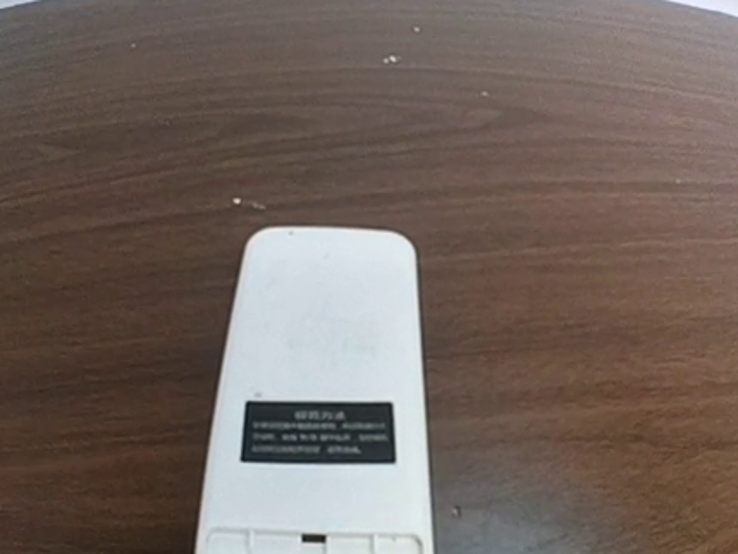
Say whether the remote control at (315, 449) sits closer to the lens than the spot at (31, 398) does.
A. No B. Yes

B.

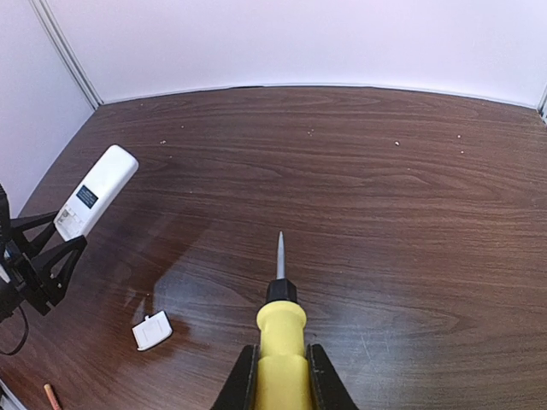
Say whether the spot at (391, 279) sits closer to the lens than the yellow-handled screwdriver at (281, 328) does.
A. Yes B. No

B.

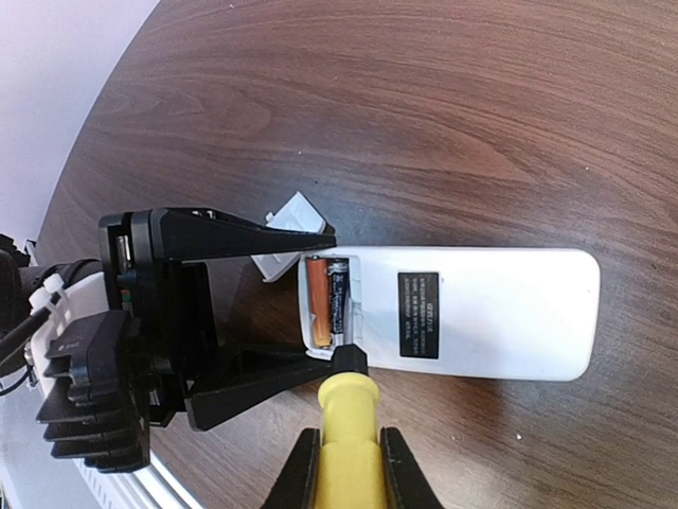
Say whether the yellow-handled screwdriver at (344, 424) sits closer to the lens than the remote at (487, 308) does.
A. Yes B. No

A.

